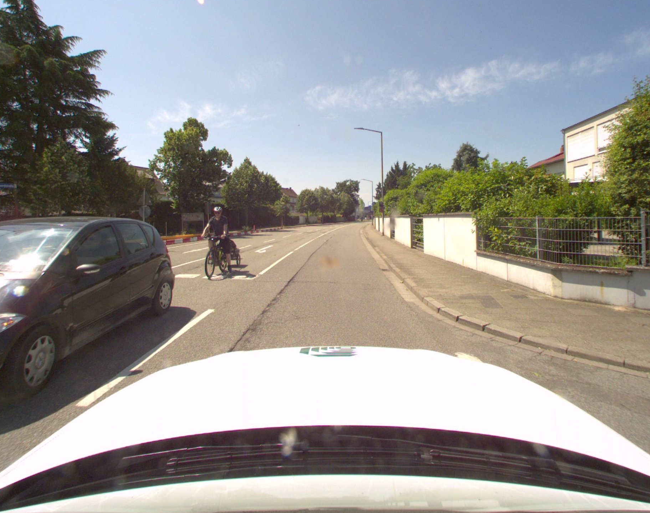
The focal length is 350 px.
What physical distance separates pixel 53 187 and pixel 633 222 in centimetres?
2598

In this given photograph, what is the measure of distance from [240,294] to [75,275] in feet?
12.2

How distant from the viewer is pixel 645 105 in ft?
17.9

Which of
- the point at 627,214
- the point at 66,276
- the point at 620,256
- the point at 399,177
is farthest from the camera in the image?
the point at 399,177

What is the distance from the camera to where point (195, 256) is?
1399 centimetres

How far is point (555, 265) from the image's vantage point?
6.27 m

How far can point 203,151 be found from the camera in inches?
1334

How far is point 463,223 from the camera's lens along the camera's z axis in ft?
32.8

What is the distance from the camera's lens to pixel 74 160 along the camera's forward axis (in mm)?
20825

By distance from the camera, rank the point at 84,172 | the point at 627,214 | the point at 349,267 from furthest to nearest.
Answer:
1. the point at 84,172
2. the point at 349,267
3. the point at 627,214

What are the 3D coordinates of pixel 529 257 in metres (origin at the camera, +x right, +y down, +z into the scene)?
(4.17, 0.01, 7.13)

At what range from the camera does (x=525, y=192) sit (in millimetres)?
7819

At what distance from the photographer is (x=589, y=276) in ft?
19.3

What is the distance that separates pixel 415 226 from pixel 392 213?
8.73 metres

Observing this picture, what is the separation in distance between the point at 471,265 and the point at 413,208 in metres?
7.48

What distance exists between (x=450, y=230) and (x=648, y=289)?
5.82m

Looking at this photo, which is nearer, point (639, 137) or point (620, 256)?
point (639, 137)

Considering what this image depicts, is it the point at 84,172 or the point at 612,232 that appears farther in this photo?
the point at 84,172

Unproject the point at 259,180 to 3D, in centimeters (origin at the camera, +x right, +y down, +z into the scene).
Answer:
(-814, -922, 4181)

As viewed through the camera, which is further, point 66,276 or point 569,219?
point 569,219

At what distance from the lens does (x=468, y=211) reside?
9.38 meters

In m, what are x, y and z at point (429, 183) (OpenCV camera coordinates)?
(4.71, -3.25, 15.33)

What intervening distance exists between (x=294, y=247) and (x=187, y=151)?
16.3m
